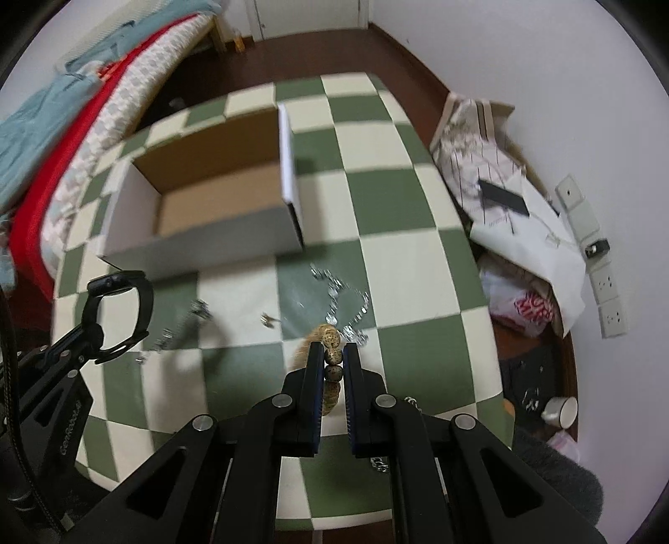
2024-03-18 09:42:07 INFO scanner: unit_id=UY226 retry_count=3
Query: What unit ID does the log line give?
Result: UY226
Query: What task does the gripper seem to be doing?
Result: It seems to be picking up pieces of jewelry from a table, perhaps to put them in the open box.
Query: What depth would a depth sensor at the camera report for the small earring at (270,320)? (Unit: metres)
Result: 0.206
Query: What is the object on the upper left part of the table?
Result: An open, empty cardboard box
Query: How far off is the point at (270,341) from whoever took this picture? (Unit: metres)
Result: 0.201
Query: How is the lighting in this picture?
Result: Fairly dim and soft indoor light
